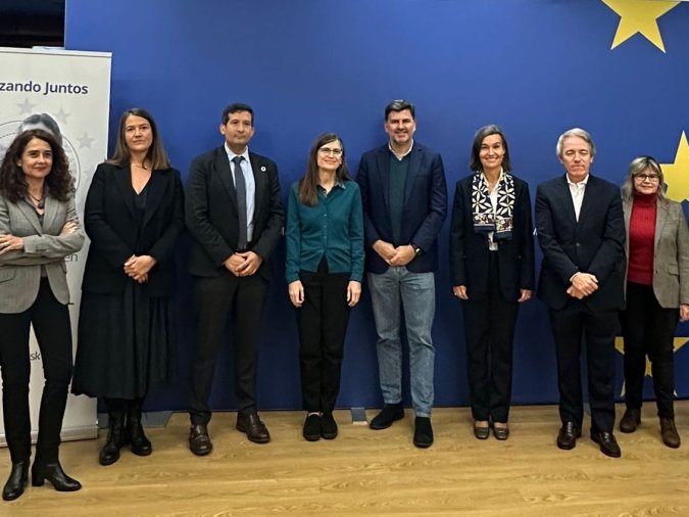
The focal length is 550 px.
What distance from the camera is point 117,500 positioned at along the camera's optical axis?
234cm

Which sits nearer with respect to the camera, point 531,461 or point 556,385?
point 531,461

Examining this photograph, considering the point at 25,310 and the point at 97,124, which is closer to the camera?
the point at 25,310

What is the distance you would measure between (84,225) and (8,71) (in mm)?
949

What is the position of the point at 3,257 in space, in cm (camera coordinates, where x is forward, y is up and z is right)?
(230, 0, -137)

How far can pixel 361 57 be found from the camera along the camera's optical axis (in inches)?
135

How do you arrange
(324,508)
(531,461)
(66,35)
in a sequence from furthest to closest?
(66,35)
(531,461)
(324,508)

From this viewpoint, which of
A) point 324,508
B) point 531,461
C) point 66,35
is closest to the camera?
point 324,508

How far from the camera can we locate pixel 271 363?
3.44 meters

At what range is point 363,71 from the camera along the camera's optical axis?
11.2ft

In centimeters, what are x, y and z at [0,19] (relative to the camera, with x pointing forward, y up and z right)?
(429, 179, -257)

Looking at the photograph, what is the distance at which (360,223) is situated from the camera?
298 centimetres

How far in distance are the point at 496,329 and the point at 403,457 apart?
82cm

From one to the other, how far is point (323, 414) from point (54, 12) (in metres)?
3.62

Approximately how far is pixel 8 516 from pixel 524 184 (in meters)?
2.77

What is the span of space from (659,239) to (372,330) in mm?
1723

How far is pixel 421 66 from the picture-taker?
3.44 meters

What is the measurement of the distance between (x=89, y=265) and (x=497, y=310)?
2062 millimetres

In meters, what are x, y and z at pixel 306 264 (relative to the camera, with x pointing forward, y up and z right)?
(2.97, -0.03, -0.20)

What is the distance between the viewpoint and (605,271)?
105 inches

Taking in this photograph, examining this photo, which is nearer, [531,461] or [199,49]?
[531,461]

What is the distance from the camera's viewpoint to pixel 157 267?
277cm

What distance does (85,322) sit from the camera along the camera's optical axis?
2.72 m
